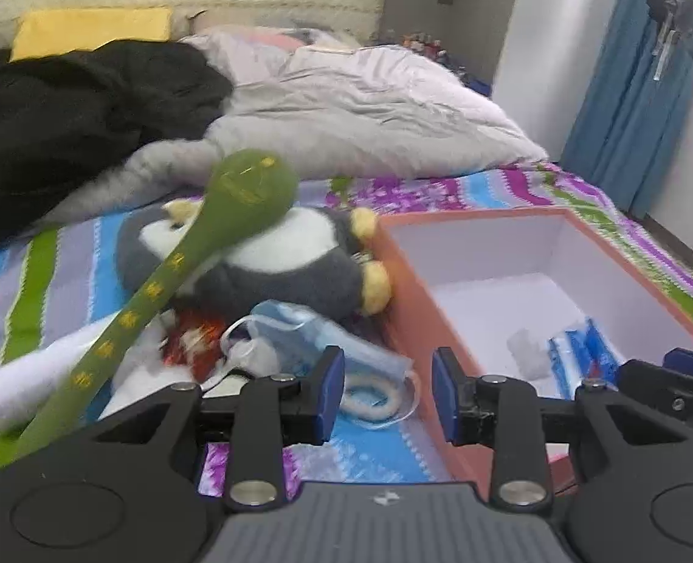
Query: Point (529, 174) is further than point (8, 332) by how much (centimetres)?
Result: 52.1
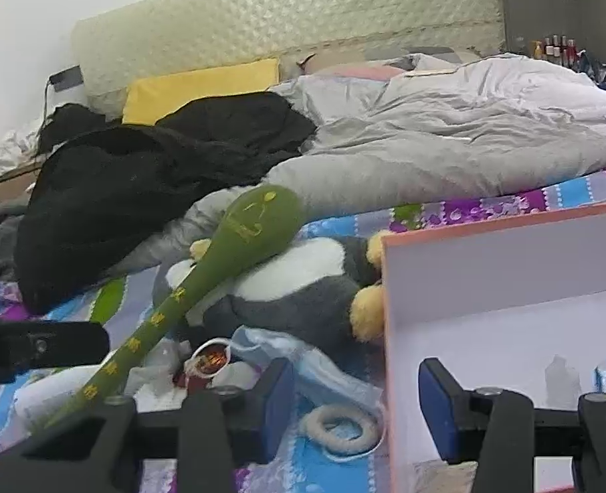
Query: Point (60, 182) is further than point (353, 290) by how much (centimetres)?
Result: 32.7
